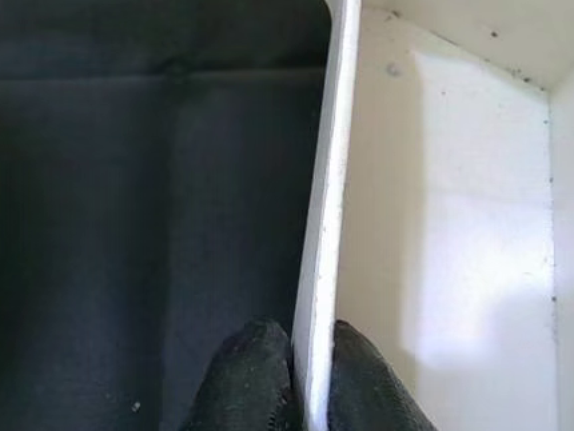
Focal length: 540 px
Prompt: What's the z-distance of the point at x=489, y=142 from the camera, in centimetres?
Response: That's 17.4 cm.

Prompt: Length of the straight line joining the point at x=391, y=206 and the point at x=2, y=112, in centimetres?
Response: Best guess: 12.3 cm.

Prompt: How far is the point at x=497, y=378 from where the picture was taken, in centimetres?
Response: 14.2 cm, roughly.

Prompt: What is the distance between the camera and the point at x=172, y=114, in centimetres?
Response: Roughly 16.9 cm.

